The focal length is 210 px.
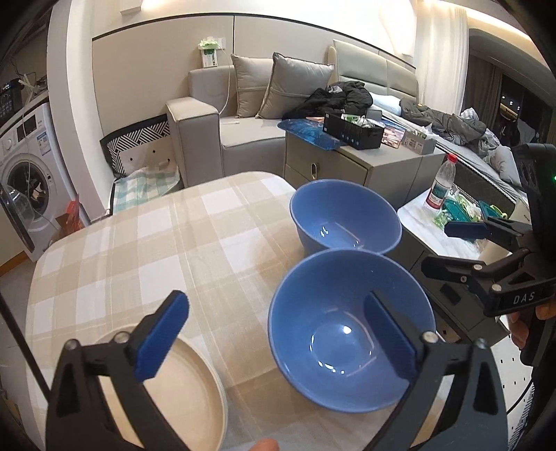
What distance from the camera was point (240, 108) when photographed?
1.23 metres

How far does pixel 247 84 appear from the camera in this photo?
1125 millimetres

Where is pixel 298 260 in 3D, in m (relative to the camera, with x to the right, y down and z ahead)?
(0.035, 0.048, 0.332)

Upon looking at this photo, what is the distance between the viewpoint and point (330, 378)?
18.3cm

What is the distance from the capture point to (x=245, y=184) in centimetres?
48.6

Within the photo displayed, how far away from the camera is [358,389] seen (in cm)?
16.0

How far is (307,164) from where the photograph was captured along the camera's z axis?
0.76 metres

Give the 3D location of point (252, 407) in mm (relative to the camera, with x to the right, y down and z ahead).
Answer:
(-26, 195, 173)

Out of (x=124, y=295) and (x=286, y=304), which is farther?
(x=124, y=295)

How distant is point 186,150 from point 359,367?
0.92 metres

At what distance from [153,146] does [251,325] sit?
1.57 metres

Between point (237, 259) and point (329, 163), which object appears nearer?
point (237, 259)

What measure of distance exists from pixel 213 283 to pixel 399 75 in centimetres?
303.0

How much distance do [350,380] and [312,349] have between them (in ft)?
0.19

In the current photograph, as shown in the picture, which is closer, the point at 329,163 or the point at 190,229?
the point at 190,229

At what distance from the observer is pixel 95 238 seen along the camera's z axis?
33.8cm

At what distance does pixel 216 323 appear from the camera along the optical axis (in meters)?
0.25

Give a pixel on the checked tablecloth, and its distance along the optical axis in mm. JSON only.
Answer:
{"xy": [174, 250], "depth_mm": 334}
